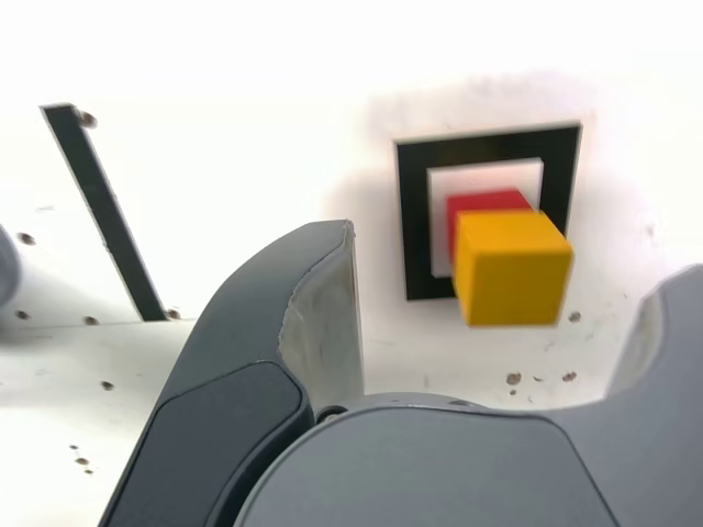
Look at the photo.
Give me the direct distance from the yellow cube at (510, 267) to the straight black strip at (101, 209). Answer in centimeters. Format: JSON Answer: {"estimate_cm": 23.8}
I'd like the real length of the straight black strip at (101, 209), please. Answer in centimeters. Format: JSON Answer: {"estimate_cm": 14.8}
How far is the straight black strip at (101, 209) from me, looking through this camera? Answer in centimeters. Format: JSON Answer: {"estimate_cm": 26.3}
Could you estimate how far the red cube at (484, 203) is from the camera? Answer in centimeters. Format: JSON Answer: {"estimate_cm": 23.5}
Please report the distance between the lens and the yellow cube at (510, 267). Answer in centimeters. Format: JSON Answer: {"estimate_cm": 18.2}
